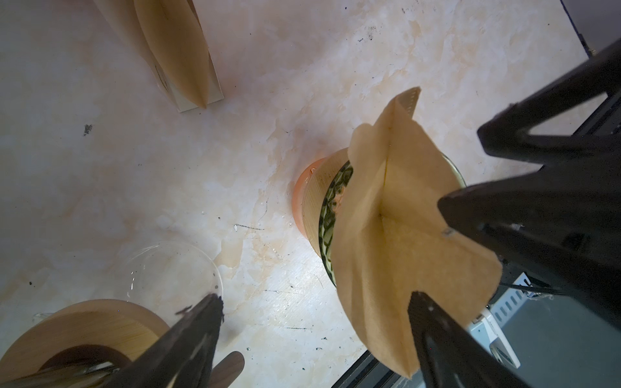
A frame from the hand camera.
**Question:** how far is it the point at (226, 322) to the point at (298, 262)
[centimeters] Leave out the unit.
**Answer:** 10.9

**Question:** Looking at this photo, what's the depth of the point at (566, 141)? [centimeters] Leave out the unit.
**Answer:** 8.4

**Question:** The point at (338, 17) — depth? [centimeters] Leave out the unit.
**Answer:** 26.0

